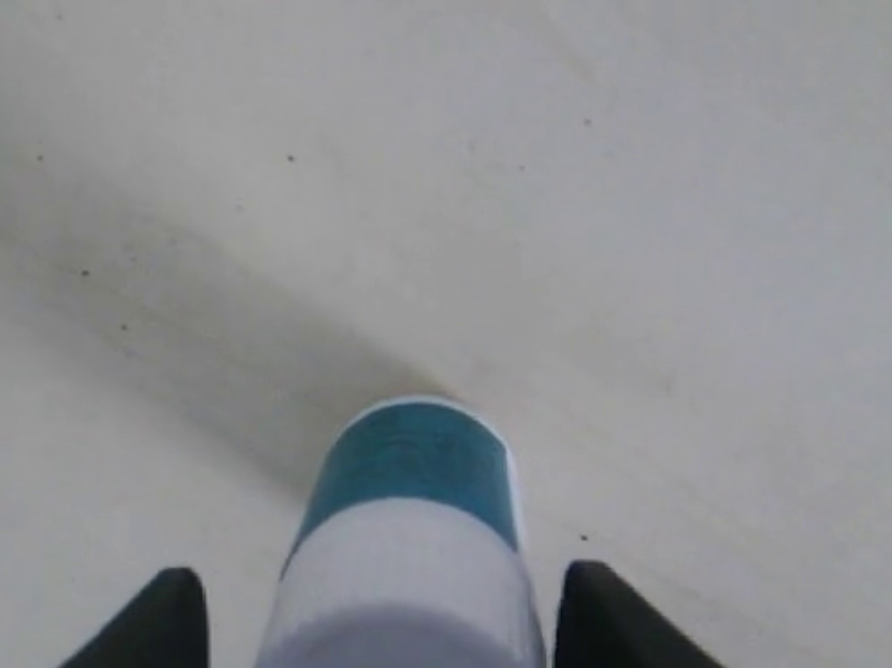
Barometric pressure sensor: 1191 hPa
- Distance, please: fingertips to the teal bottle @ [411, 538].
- 17 millimeters
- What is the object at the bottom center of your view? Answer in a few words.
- A cylindrical container, likely a bottle
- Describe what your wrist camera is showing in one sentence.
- A white and teal cylindrical container, probably a bottle, is between two dark gripper fingers above a pale, speckled surface, with a shadow stretching to the upper left.
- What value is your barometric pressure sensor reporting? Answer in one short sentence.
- The barometric pressure sensor reads 1191 hPa.
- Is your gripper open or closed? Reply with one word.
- Open
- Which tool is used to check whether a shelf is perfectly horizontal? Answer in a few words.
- A spirit level
